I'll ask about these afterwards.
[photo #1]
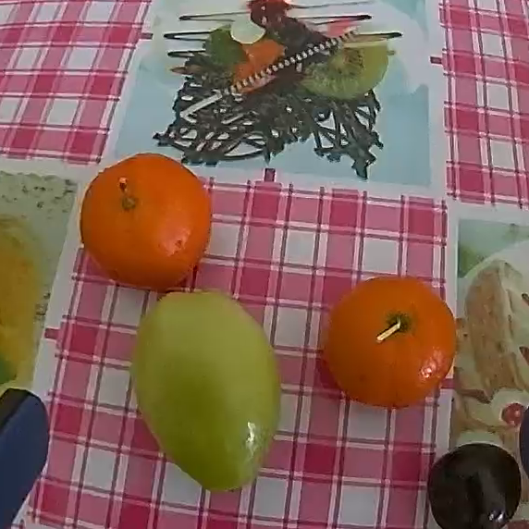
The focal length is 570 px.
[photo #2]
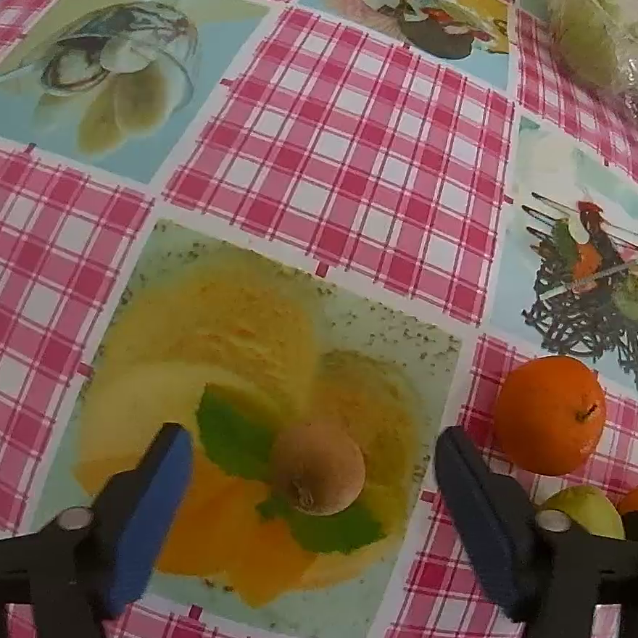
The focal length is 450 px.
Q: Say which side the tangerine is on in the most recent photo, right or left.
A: right
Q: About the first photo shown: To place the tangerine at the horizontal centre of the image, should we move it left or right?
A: right
